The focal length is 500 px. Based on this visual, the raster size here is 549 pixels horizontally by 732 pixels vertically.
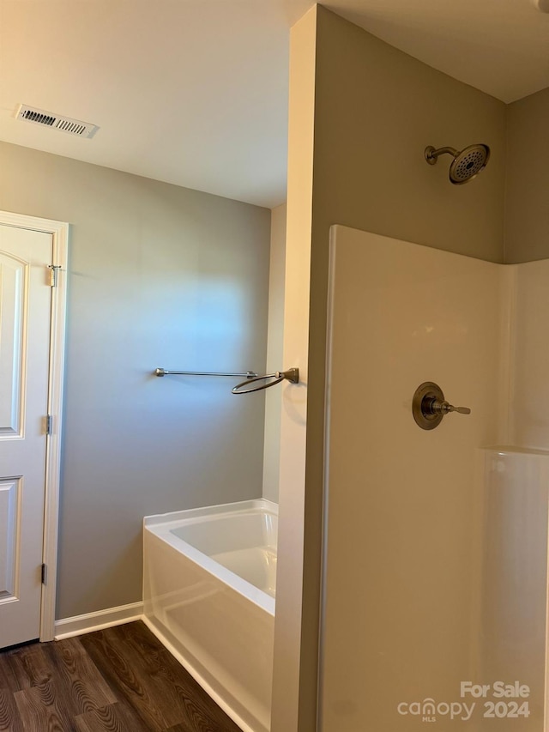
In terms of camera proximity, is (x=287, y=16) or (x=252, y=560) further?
(x=252, y=560)

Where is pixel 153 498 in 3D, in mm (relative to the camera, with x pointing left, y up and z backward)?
(669, -729, -2762)

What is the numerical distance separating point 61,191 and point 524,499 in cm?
245

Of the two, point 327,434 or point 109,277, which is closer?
point 327,434

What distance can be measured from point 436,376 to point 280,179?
5.08ft

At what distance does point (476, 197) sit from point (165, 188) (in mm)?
1694

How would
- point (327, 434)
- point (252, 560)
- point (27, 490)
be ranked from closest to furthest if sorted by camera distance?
point (327, 434), point (27, 490), point (252, 560)

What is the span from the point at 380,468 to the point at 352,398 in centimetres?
24

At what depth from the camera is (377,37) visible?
5.14ft

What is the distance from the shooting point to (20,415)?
2.38 metres

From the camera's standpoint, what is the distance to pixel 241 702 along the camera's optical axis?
1906 millimetres

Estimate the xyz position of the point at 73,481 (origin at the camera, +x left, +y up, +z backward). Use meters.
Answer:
(1.01, -0.58, -2.51)

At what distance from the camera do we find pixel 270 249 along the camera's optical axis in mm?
3234

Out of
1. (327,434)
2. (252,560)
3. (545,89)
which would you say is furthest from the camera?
(252,560)

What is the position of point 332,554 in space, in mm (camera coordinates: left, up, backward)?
(-165, -538, -1427)

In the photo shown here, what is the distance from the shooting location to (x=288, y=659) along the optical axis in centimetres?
143

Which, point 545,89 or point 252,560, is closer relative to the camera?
point 545,89

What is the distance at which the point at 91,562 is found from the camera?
2564mm

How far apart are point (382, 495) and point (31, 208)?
81.9 inches

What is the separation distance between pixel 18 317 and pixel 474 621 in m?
2.30

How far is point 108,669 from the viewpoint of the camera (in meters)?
2.23

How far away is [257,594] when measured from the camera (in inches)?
72.6

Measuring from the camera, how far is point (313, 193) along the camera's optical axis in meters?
1.42
